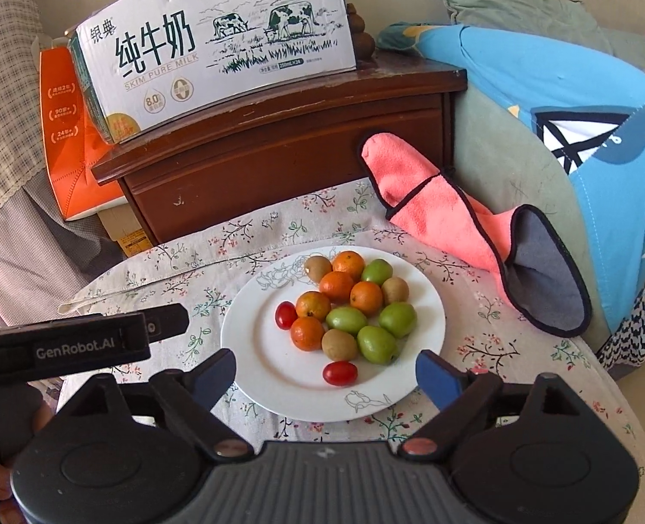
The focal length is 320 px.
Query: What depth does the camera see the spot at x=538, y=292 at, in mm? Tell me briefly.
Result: It's about 263 millimetres away.
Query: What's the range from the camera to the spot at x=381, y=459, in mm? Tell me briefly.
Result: About 51 millimetres.
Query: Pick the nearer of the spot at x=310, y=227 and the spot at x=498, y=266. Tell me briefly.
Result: Should be the spot at x=498, y=266.
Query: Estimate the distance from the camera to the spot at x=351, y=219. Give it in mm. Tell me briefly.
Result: 402 millimetres.
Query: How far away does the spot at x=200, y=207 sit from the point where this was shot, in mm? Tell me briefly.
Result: I'd say 406 millimetres.
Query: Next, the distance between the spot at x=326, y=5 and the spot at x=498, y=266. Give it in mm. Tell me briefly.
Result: Approximately 367 millimetres.
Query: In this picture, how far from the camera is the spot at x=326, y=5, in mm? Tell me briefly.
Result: That's 310 millimetres.
